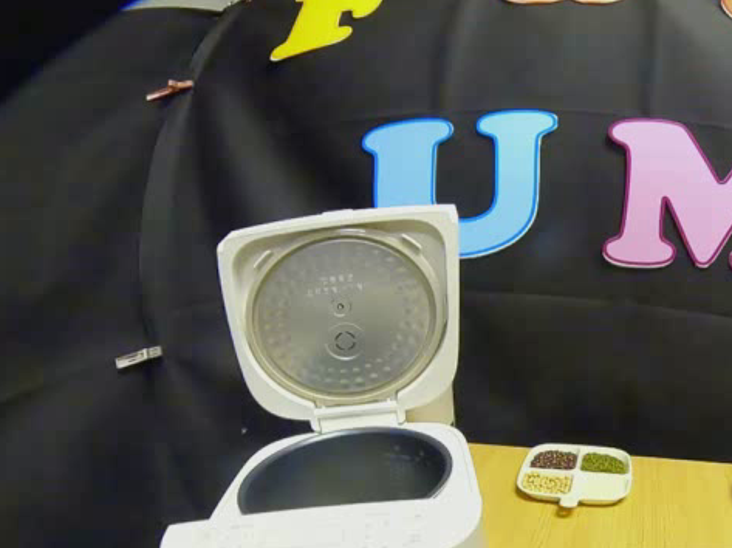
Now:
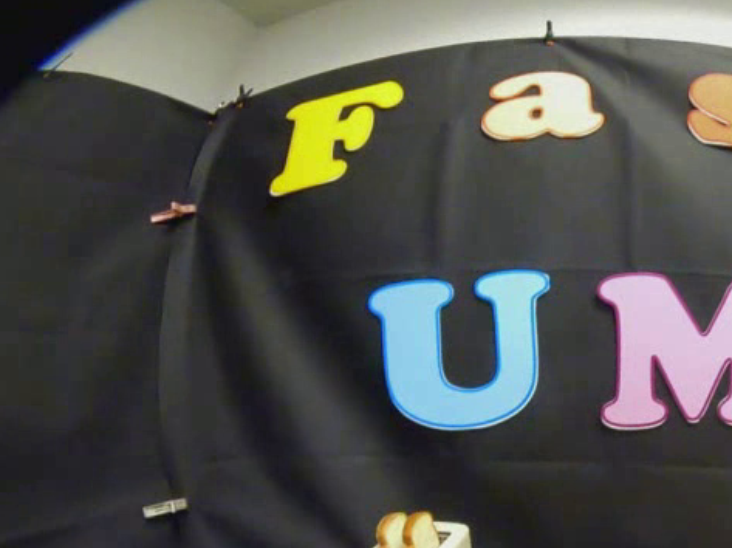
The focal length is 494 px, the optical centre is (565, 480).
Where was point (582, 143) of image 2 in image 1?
[606, 8]
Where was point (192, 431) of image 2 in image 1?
[172, 281]
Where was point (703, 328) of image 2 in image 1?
[721, 177]
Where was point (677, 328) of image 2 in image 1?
[692, 173]
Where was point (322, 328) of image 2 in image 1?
[312, 168]
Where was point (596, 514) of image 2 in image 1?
[589, 358]
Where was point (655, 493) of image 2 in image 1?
[654, 340]
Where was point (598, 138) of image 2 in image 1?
[623, 6]
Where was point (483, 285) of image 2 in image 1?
[486, 123]
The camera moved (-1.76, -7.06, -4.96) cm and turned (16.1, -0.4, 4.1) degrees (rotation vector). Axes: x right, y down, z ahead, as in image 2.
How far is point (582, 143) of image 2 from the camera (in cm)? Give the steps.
Match in image 1: (606, 8)
Lens distortion: too large to triangulate
Depth by eye ≈ 72.4 cm
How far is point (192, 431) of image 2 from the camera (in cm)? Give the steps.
Match in image 1: (172, 281)
Lens distortion: too large to triangulate
Depth by eye ≈ 80.0 cm
